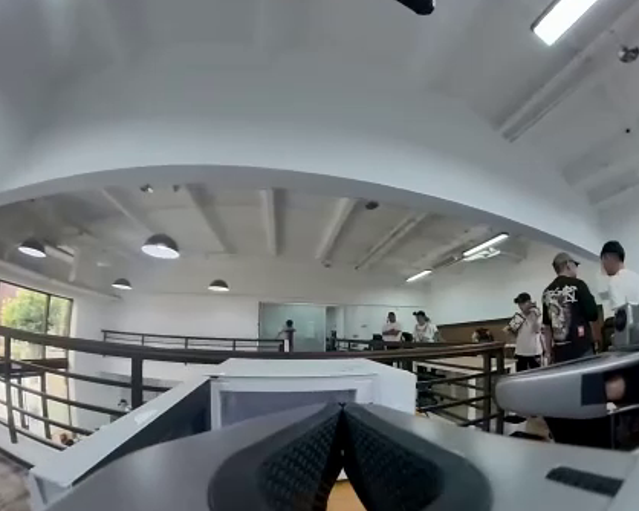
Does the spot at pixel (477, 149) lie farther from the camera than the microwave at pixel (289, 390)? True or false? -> True.
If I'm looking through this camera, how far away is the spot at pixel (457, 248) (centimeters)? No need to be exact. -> Roughly 461 centimeters.
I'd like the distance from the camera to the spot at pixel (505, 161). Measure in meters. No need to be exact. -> Roughly 2.14 meters.
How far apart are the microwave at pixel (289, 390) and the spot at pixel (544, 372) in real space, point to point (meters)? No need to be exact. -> Roughly 0.41 meters.
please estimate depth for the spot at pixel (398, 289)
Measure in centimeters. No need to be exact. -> Roughly 543 centimeters.
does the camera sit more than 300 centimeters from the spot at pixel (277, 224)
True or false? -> True.
